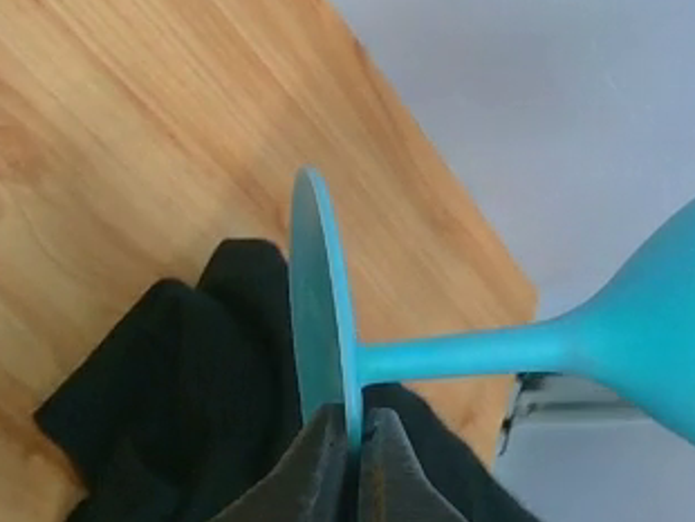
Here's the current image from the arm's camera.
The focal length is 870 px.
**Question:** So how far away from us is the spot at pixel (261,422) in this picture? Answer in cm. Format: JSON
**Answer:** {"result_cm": 21}

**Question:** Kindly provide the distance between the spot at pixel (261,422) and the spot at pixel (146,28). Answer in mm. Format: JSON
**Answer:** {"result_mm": 126}

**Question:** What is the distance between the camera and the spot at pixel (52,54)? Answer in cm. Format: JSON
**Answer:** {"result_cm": 24}

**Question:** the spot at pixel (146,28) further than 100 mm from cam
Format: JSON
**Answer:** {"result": true}

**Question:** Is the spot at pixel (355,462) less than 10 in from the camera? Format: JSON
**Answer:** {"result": true}

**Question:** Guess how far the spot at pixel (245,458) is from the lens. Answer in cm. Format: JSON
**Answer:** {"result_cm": 21}

